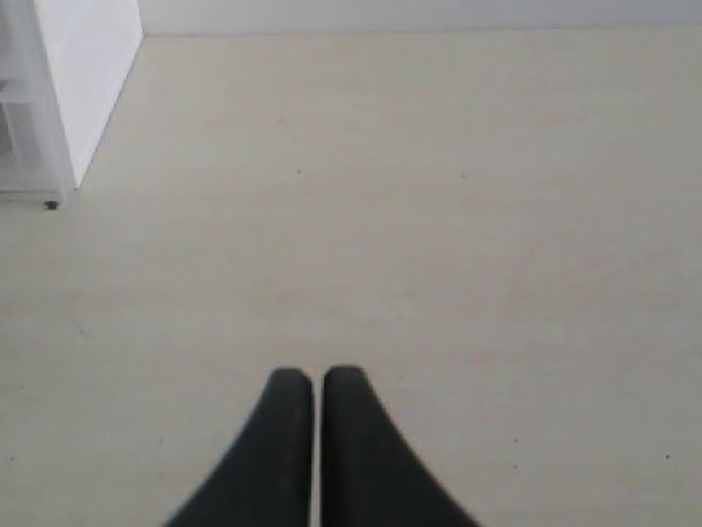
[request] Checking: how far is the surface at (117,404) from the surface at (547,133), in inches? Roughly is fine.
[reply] 13 in or so.
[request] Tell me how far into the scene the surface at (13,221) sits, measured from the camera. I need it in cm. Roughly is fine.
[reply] The surface at (13,221) sits about 46 cm away.
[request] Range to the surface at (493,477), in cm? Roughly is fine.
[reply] About 32 cm.
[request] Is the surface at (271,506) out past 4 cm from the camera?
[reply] Yes
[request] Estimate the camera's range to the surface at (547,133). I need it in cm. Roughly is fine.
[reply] Depth: 54 cm.
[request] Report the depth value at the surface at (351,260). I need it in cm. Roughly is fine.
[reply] Depth: 43 cm.
